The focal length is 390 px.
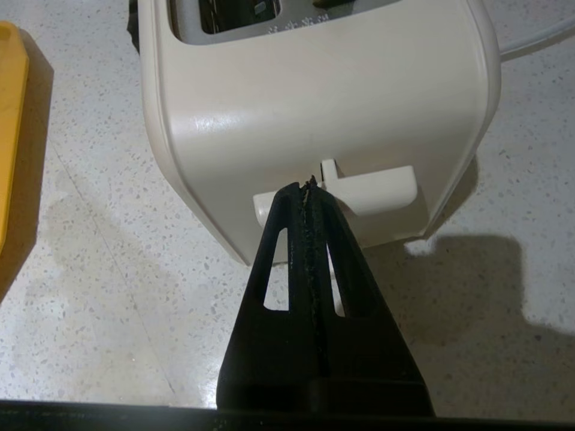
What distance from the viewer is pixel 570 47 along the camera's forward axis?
0.314 meters

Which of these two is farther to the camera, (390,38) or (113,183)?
(113,183)

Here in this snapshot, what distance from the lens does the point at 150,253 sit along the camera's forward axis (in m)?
0.295

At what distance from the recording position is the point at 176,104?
128 mm

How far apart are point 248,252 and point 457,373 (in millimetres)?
158

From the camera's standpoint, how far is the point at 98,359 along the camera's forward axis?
27.2cm

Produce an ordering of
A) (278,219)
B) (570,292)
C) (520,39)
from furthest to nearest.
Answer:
(520,39) → (570,292) → (278,219)

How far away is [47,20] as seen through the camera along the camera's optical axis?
0.387 meters

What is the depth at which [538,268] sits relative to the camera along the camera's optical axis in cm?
26.5

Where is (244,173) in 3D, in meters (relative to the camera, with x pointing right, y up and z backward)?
(-0.016, 0.015, -0.138)

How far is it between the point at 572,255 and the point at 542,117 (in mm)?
106

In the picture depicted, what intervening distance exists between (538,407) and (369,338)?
23.3cm

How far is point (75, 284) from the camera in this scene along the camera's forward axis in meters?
0.292

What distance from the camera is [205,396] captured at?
0.259 meters

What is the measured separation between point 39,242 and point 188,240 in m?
0.130

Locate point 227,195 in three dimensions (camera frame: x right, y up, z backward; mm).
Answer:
(-25, 8, -150)

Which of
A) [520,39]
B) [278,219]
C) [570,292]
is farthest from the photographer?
[520,39]

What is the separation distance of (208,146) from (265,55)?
37mm

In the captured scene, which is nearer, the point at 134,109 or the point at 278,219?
the point at 278,219

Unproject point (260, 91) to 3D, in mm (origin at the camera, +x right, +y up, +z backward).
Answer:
(-10, 41, -128)

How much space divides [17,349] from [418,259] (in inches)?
12.13

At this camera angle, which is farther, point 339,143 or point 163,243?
point 163,243

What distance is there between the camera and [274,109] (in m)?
0.127
